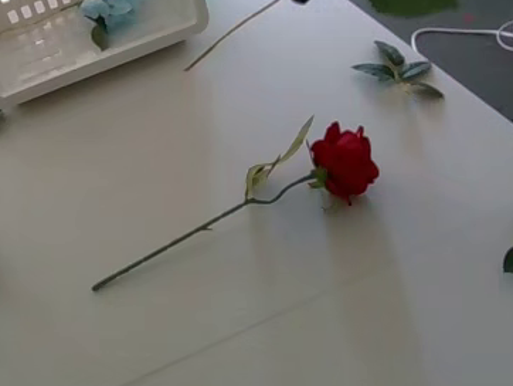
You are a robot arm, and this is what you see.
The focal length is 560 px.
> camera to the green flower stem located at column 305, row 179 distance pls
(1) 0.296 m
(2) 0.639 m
(2)
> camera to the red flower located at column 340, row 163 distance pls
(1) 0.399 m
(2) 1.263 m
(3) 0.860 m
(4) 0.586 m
(4)
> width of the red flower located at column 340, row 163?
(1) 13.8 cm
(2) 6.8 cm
(2)
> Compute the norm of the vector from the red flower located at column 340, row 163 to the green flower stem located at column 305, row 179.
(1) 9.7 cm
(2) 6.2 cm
(2)
